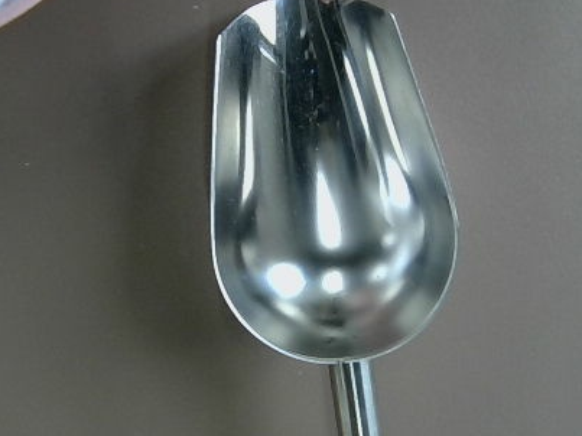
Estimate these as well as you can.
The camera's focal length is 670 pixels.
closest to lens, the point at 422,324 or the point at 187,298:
The point at 422,324.
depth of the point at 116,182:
29.0 centimetres.
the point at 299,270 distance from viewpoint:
28.4 centimetres.
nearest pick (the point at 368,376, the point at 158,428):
The point at 368,376.
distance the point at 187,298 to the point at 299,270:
5.9 centimetres.
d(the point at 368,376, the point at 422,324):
3.2 centimetres.
